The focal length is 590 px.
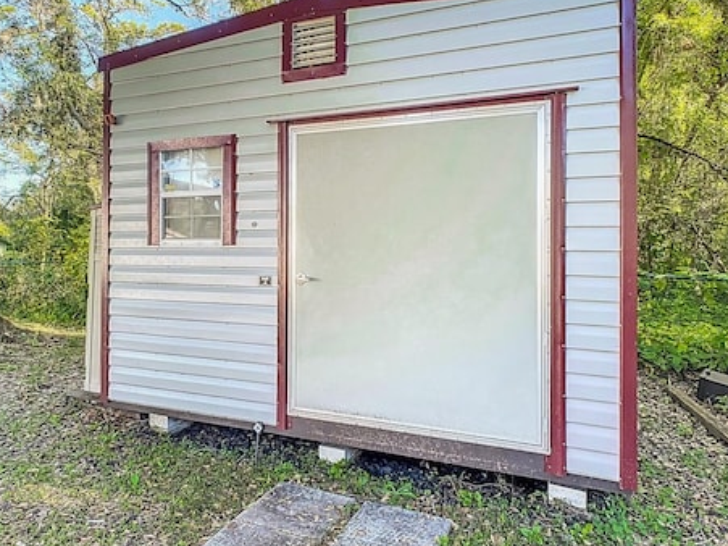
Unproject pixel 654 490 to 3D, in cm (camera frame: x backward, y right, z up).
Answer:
(-314, 147, -109)

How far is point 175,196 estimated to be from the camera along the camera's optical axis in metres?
3.74

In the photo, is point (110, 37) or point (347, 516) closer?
point (347, 516)

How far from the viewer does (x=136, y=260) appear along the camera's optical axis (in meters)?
3.86

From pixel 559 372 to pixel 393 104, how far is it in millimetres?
1575

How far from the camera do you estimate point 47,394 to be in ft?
15.1

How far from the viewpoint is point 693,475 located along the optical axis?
334 centimetres

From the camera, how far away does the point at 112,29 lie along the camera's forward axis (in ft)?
27.4

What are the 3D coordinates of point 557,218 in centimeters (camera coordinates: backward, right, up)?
(-280, 91, 26)

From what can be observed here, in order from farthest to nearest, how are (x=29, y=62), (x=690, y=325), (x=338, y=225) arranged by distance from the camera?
(x=29, y=62), (x=690, y=325), (x=338, y=225)

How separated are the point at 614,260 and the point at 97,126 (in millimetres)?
8202

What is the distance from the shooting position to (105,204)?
3.97 m

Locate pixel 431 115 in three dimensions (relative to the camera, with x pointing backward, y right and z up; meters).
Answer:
(-3.03, 0.35, 0.82)

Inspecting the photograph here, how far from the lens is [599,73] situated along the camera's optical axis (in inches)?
107

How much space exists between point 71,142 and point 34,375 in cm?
490

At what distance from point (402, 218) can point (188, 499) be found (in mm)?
1778

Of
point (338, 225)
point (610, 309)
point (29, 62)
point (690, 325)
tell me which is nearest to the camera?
point (610, 309)

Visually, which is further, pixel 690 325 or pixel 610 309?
pixel 690 325

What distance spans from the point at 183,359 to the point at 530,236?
2.25m

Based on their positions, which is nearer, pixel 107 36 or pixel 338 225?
pixel 338 225

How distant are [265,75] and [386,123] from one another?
841mm

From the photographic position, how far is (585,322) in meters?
2.78

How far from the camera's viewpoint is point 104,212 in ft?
13.1
